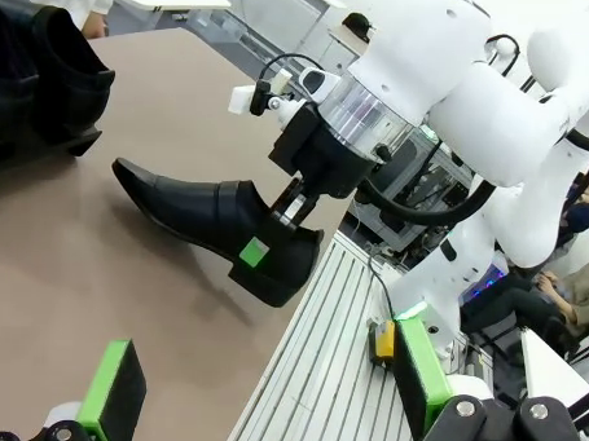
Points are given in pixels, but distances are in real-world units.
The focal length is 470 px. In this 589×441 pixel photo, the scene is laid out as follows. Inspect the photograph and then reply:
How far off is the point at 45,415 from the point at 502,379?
2987 mm

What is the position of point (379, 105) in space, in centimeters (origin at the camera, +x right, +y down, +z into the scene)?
(7.7, -10.2, 41.0)

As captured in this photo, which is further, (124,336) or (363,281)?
(363,281)

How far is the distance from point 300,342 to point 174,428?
417mm

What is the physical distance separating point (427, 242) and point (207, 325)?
2762 millimetres

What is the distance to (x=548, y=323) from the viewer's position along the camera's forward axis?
7.668 ft

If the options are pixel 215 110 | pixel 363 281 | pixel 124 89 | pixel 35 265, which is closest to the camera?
pixel 35 265

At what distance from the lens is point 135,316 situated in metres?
0.48

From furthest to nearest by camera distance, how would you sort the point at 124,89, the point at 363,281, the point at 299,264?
the point at 363,281 → the point at 124,89 → the point at 299,264

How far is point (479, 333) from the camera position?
290.0 centimetres

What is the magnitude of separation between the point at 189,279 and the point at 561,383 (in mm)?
1093

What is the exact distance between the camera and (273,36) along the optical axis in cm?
430.4

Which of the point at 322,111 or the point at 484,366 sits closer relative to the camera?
the point at 322,111

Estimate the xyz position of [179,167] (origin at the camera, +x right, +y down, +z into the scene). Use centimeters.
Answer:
(-17.5, -8.1, 70.2)

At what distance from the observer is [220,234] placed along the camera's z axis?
523 millimetres

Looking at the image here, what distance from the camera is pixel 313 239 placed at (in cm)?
53.7

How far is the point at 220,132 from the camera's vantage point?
2.806 feet

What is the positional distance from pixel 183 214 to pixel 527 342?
1076 millimetres

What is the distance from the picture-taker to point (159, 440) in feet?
1.29

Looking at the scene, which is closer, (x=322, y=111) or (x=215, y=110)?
(x=322, y=111)

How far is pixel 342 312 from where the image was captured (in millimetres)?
943

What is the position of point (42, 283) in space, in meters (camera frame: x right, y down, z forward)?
(-0.252, 0.065, 0.424)

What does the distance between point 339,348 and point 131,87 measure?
610 millimetres
